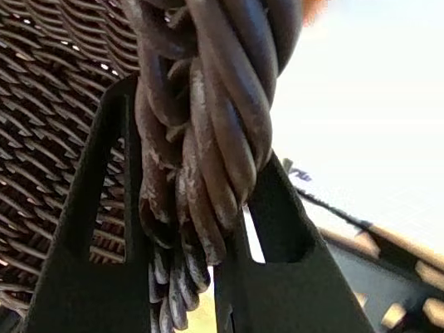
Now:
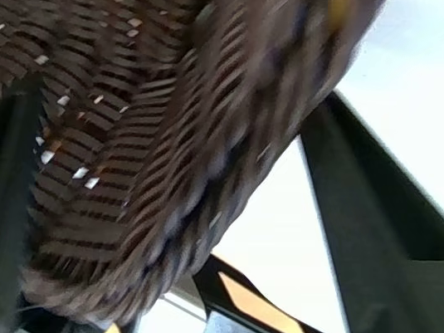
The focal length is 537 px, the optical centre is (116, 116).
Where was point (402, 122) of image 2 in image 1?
out of view
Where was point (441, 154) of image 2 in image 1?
out of view
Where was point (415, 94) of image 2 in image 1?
out of view
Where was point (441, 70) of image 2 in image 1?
out of view
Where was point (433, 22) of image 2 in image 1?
out of view
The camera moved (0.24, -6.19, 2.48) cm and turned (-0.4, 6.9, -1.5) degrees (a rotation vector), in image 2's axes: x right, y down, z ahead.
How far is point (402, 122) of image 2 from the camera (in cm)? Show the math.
Match in image 1: out of view, so can't triangulate
Estimated depth ≈ 29.8 cm
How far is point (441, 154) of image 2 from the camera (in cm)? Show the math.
Match in image 1: out of view, so can't triangulate
Estimated depth ≈ 29.7 cm
